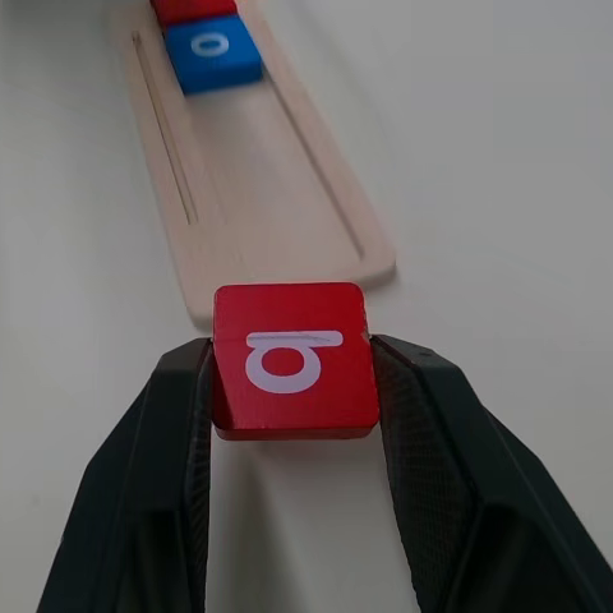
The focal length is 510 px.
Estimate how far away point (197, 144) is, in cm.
16.7
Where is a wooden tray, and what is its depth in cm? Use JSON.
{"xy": [263, 203], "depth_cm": 15.6}
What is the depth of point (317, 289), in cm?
10.6
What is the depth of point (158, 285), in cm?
14.5
